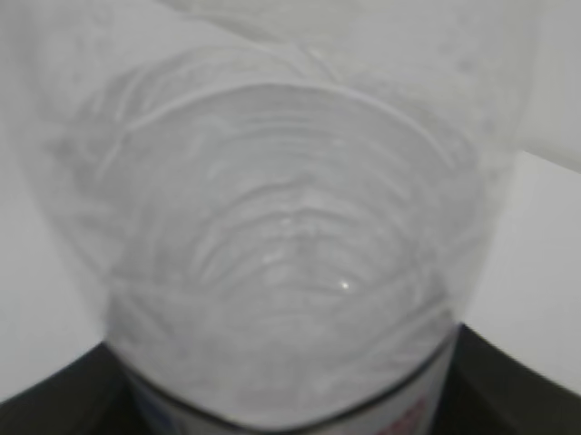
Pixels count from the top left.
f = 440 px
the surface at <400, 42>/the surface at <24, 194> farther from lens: the surface at <400, 42>
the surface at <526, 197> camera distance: 32.2 cm
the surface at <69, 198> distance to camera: 28.0 cm
